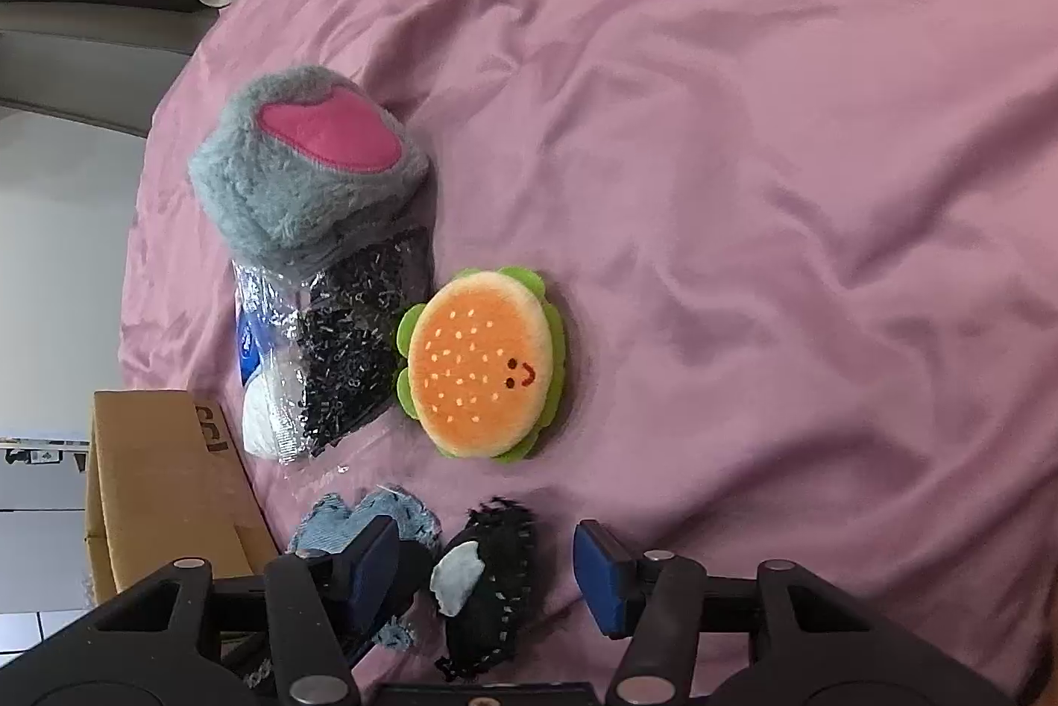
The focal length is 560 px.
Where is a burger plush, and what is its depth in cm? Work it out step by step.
Pixel: (482, 377)
Edges: (481, 270), (481, 456)
Apparent size = 456 - 270 = 186 px
True size ≈ 5.6 cm
Depth = focal length × true size / apparent size = 560 × 5.6 / 186 = 16.9 cm
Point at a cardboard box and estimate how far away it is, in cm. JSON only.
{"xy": [168, 488], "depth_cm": 26.8}
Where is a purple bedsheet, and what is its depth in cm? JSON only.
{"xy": [772, 144], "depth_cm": 12.6}
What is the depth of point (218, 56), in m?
0.414
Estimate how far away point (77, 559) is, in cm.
196.6
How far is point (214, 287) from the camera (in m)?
0.353
